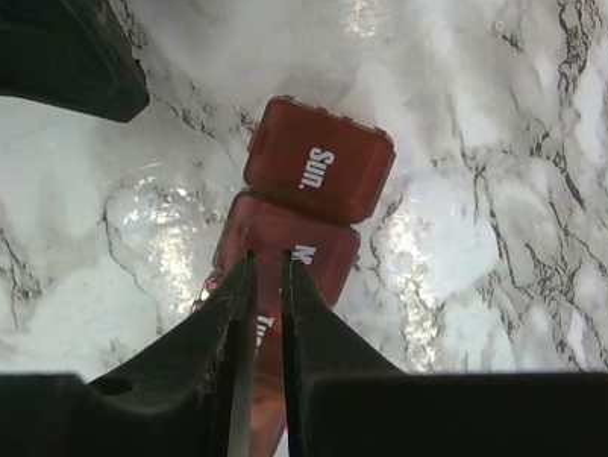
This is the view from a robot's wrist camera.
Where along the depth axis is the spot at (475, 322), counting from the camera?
206 millimetres.

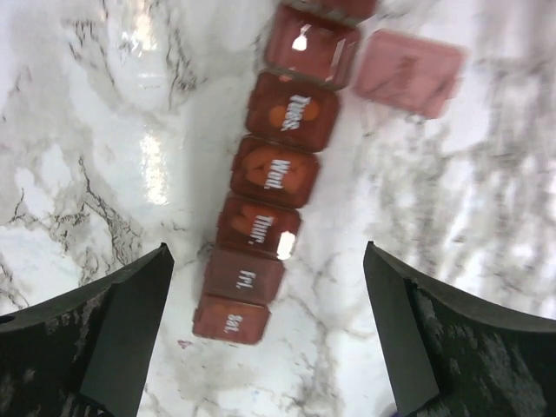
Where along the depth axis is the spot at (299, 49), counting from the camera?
143 millimetres.

